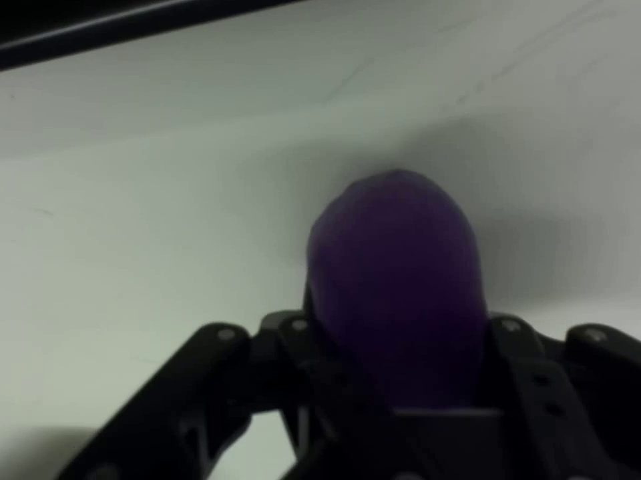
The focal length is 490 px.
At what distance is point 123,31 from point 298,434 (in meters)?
0.133

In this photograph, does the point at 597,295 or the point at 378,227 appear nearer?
the point at 378,227

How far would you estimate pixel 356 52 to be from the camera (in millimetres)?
164

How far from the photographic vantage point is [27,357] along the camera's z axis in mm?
230

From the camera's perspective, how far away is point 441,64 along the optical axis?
0.160m

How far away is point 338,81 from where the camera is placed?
0.550ft

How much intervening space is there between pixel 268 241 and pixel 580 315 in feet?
0.365

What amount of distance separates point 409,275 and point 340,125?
6.6cm

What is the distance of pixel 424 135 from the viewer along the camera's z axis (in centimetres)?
16.7

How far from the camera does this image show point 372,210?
0.459 ft

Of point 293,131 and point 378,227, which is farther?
point 293,131

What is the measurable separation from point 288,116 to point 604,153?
3.97 inches

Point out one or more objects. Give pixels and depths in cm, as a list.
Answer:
- toy (398, 256): 13.2 cm

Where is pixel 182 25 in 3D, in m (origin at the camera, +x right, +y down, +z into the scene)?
(-0.043, -0.067, 0.150)

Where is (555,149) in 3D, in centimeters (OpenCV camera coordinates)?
(7.3, -2.8, 16.0)

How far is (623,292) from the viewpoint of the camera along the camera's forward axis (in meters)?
0.168

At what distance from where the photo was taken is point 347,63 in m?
0.165
